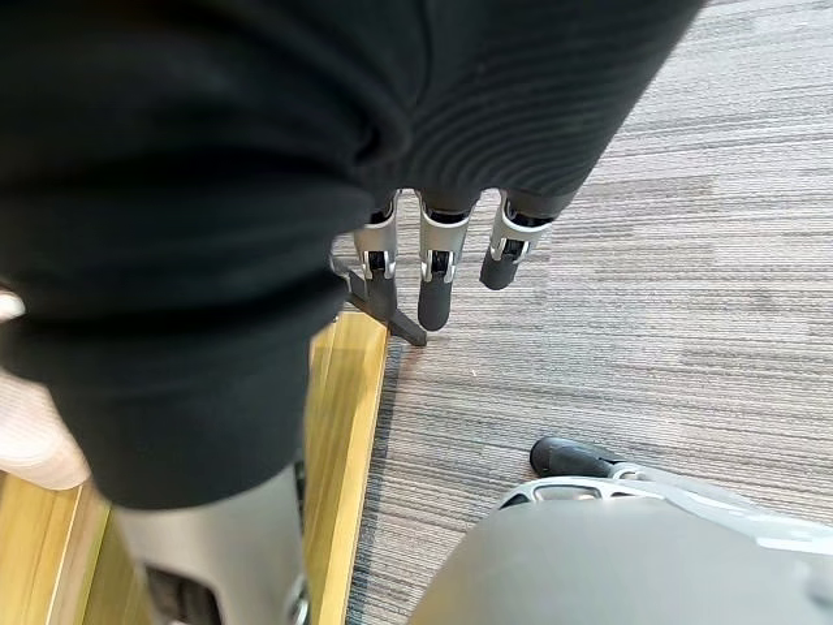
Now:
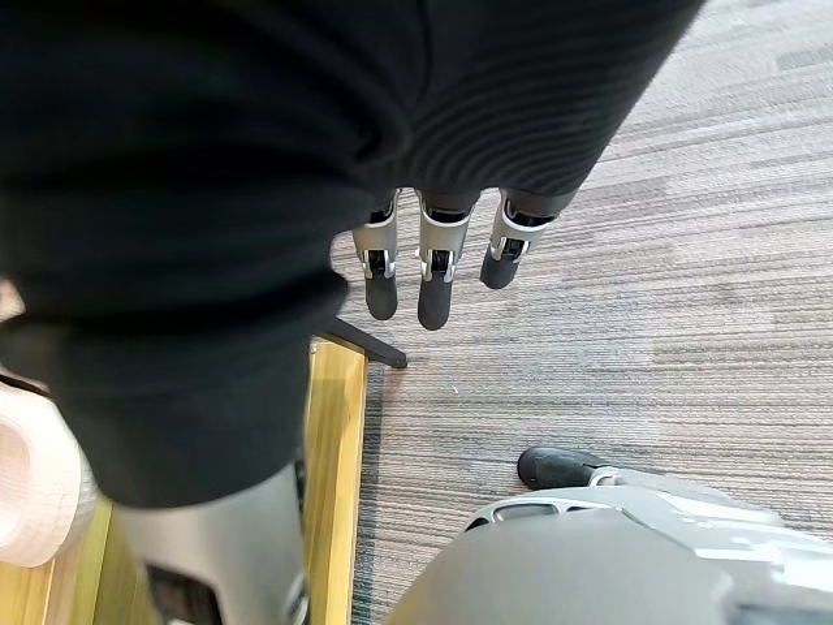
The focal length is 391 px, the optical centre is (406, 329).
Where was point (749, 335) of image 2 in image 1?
[781, 344]
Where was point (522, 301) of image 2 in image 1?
[551, 289]
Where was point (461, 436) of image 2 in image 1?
[475, 420]
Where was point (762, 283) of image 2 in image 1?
[801, 293]
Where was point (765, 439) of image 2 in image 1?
[787, 450]
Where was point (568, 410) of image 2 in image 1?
[587, 404]
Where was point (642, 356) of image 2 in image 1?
[670, 355]
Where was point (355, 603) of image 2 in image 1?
[354, 573]
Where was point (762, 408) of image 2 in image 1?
[787, 419]
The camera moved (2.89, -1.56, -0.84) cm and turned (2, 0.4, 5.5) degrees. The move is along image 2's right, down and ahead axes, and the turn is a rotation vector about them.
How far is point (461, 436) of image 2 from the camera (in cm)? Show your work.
In image 1: (475, 420)
Lens distortion: small
With the camera's turn undone = (475, 420) rotated by (-2, -0.4, -5.5) degrees = (482, 427)
Parallax in x = 482 - 461 = 21 px
Pixels from centre = 482 - 406 = 76 px
Depth = (focal length × move right - pixels from centre × move ahead) / parallax = (391 × 2.89 - 76 × (-0.84)) / 21 = (1129.99 - (-63.84)) / 21 = 1193.83 / 21 = 56.8 cm
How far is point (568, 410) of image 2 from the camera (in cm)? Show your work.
In image 1: (587, 404)
Lens distortion: small
With the camera's turn undone = (587, 404) rotated by (-2, -0.4, -5.5) degrees = (592, 400)
Parallax in x = 592 - 568 = 24 px
Pixels from centre = 592 - 406 = 186 px
Depth = (focal length × move right - pixels from centre × move ahead) / parallax = (391 × 2.89 - 186 × (-0.84)) / 24 = (1129.99 - (-156.24)) / 24 = 1286.23 / 24 = 53.6 cm
